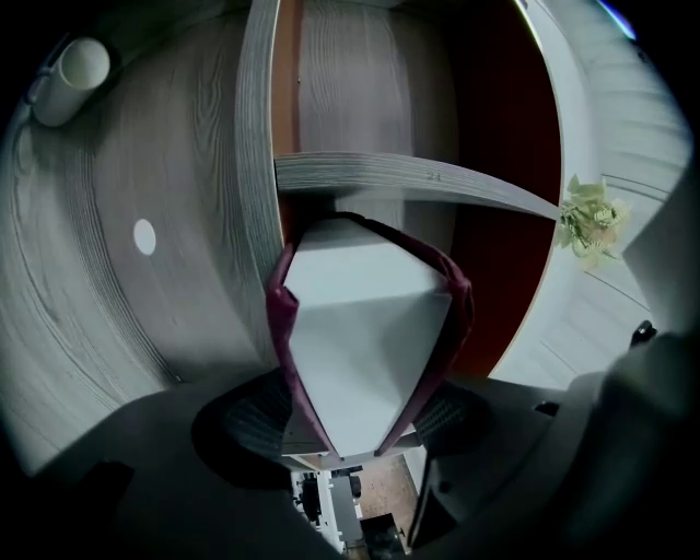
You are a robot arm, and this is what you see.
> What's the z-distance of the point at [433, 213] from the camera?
Depth: 19.0 cm.
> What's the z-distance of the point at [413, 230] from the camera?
Depth: 19.6 cm.
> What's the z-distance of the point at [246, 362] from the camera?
Depth: 23.3 cm.
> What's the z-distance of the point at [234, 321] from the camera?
Depth: 20.1 cm.
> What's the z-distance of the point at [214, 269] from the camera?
Depth: 17.0 cm.
